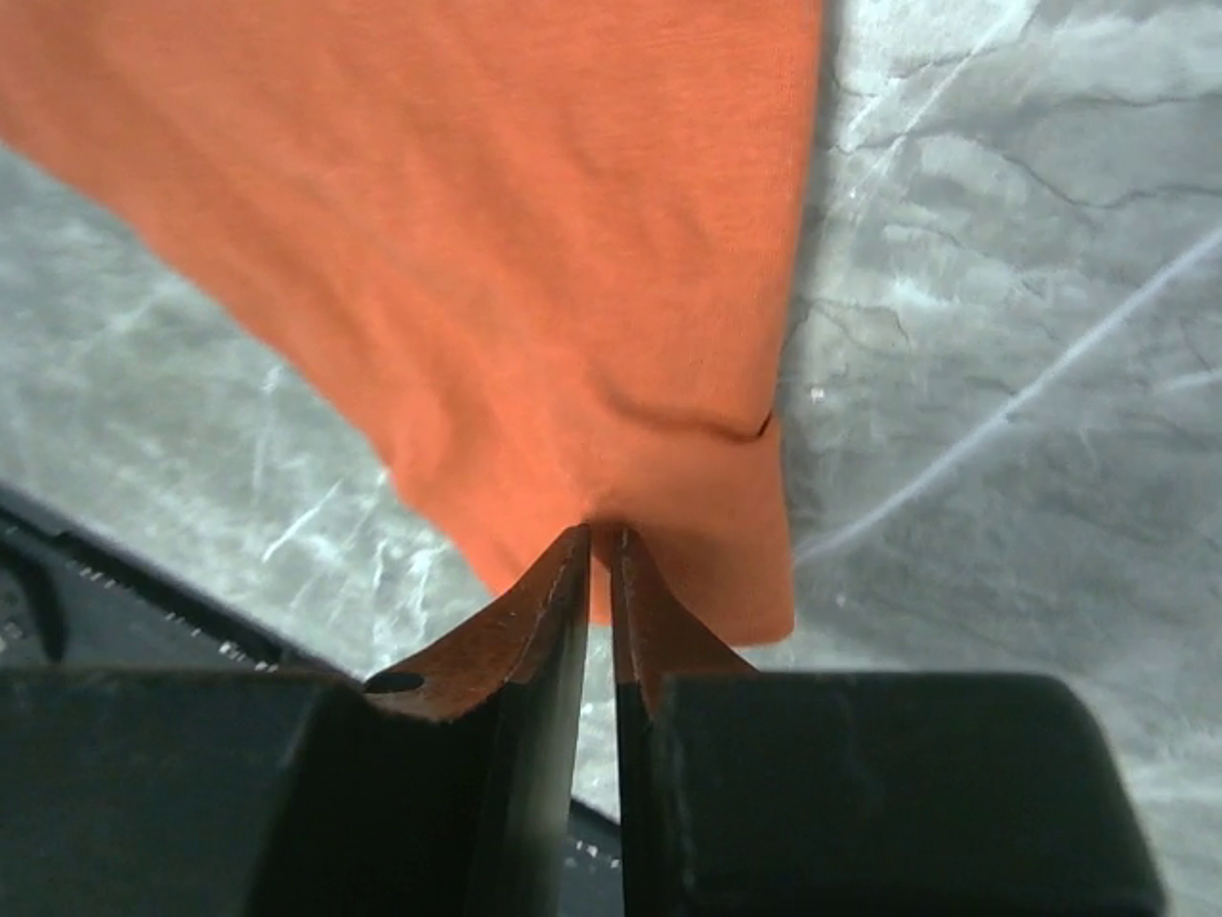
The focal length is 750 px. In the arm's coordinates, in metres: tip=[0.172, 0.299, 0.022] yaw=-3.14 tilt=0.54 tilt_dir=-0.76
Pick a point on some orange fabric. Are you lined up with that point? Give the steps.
Orange fabric: at (506, 218)
Spot straight below the gripper: (609, 534)
Offset right in the image ≈ -0.022 m
Offset up in the image ≈ 0.059 m
Image right, in the arm's axes = (cos(yaw), sin(yaw)) = (cos(-3.14), sin(-3.14)) = (-1.000, -0.002)
Image up, in the arm's axes = (-sin(yaw), cos(yaw)) = (0.002, -1.000)
Move = offset right · image right + offset up · image up = -0.022 · (-1.000, -0.002) + 0.059 · (0.002, -1.000) = (0.022, -0.059) m
Goal = tip + move = (0.172, 0.299) + (0.022, -0.059) = (0.194, 0.240) m
Distance to move = √(0.022² + (-0.059)²) = 0.063 m
Lined up (within 0.02 m)? 0.063 ≥ 0.02, so no
